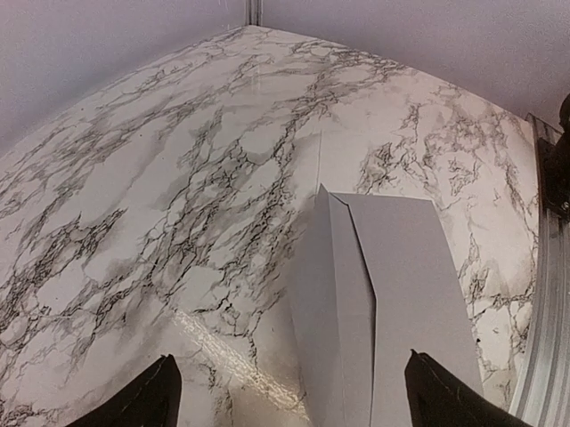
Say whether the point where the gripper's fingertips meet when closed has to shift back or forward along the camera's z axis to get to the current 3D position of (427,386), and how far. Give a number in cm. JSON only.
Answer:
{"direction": "back", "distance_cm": 1.8}

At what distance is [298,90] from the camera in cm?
41.9

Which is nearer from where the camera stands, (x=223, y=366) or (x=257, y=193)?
(x=223, y=366)

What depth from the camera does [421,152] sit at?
33.9cm

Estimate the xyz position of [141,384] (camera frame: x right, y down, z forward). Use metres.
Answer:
(-0.043, 0.048, 0.071)

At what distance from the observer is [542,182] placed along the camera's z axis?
0.321 meters

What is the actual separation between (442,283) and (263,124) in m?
0.268

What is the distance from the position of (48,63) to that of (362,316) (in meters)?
0.603

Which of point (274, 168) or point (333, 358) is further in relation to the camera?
point (274, 168)

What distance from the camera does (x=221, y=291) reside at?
0.727 feet

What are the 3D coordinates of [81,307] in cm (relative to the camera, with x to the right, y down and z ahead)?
(-17.4, 7.3, 20.2)

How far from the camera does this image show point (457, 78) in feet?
1.725

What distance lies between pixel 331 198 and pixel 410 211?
0.079m

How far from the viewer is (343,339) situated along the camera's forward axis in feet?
0.658

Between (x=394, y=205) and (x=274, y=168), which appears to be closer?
(x=394, y=205)

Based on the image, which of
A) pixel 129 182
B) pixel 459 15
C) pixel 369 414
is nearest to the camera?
pixel 369 414

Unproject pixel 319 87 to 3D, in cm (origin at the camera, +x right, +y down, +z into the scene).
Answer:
(4.4, -20.2, 42.8)

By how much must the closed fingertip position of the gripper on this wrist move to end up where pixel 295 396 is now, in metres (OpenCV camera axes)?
(0.002, 0.063, 0.082)

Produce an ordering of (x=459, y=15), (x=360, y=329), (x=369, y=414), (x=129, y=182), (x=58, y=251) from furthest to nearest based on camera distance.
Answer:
(x=459, y=15) > (x=129, y=182) > (x=58, y=251) > (x=360, y=329) > (x=369, y=414)

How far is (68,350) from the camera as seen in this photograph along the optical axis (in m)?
0.178

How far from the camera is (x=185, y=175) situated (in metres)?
0.299

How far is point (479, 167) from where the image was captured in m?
0.329

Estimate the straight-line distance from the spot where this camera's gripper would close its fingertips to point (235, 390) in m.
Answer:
0.109

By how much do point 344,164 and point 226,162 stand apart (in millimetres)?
126

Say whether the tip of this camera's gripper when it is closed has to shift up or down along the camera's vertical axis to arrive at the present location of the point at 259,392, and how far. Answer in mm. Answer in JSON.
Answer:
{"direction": "down", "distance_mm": 61}

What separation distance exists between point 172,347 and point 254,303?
6.9cm

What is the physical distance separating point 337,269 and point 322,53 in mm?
470
